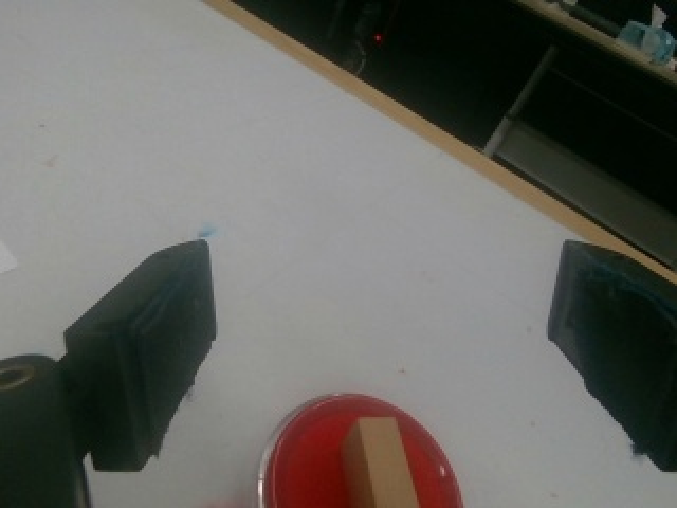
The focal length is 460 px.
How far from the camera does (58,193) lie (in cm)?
24.1

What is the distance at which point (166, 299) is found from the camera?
76mm

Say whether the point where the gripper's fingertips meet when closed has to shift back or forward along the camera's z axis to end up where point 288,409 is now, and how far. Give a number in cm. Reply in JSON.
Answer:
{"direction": "forward", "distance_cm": 8.4}

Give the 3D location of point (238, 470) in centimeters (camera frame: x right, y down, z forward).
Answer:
(-3.7, 8.1, 17.2)

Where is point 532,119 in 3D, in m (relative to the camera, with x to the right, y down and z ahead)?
(0.637, -0.443, 1.498)

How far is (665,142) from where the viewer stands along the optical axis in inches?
51.35

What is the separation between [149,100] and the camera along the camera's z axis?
1.101 ft

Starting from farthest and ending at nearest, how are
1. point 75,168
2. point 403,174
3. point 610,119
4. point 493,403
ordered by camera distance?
point 610,119 > point 403,174 > point 75,168 > point 493,403

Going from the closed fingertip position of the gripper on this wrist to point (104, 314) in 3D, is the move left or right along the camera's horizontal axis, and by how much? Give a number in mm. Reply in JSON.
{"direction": "left", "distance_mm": 45}

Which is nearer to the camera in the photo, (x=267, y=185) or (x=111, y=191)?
(x=111, y=191)

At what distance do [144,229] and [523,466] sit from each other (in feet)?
0.73

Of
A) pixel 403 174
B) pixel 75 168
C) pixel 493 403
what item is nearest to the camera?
pixel 493 403

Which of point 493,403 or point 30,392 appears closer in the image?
point 30,392

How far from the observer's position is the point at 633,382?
75 mm

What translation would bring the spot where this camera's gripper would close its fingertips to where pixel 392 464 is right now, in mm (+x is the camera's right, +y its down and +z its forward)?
(7, 63, 39)

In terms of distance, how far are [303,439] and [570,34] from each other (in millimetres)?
1203

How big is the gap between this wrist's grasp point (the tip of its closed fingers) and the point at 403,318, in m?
0.15

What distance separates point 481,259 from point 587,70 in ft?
4.33

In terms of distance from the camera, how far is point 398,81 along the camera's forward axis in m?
1.75

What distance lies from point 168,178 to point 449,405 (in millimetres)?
205

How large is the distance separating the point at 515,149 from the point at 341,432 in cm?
158.1

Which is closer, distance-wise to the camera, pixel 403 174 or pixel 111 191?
pixel 111 191

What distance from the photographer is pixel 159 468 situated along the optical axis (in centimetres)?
16.4

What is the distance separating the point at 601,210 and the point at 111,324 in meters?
1.70

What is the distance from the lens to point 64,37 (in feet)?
1.19

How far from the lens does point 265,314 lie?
229 mm

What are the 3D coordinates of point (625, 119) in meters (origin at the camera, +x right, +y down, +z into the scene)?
(0.849, -0.398, 1.338)
